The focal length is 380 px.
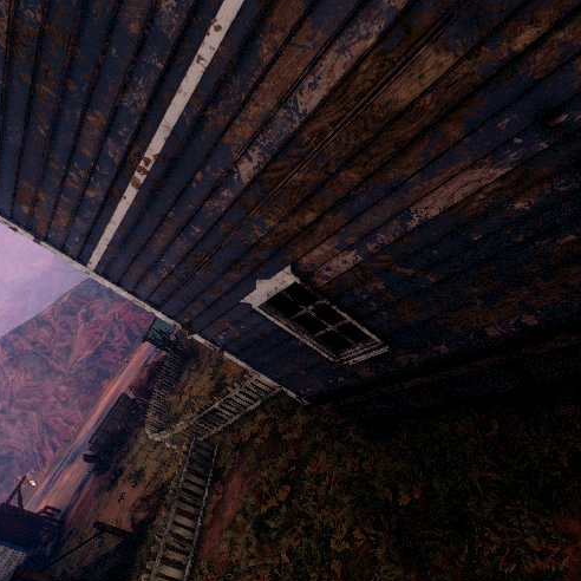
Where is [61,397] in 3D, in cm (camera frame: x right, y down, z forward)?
(-2556, 1199, 4486)

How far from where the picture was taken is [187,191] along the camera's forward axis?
3.73 metres

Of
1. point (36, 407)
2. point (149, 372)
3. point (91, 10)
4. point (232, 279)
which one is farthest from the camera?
point (36, 407)

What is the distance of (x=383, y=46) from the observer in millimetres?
2310

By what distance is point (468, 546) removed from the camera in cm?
444

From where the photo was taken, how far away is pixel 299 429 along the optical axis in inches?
326

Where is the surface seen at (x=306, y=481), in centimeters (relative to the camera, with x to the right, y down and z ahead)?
(32, 352, 707)

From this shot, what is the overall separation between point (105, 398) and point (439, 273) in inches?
1646

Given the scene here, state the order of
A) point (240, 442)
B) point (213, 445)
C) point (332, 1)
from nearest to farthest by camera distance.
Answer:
1. point (332, 1)
2. point (240, 442)
3. point (213, 445)

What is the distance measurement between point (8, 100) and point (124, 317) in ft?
156

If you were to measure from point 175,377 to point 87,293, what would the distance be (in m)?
36.4

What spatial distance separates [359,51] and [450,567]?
5355 mm

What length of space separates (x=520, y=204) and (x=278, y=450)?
24.8 feet

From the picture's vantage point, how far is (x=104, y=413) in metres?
33.5

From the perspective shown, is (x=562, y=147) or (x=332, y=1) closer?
(x=332, y=1)

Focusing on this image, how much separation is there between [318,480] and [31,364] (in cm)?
5196

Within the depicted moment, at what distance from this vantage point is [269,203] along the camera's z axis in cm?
351

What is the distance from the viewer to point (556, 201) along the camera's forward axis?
2.70 meters

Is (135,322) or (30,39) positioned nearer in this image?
(30,39)

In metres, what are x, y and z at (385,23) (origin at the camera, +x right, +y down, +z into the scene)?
(0.58, -1.61, 2.20)

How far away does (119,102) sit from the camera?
319 centimetres

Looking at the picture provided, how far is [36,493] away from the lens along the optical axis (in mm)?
38475

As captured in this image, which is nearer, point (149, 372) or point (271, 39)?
point (271, 39)
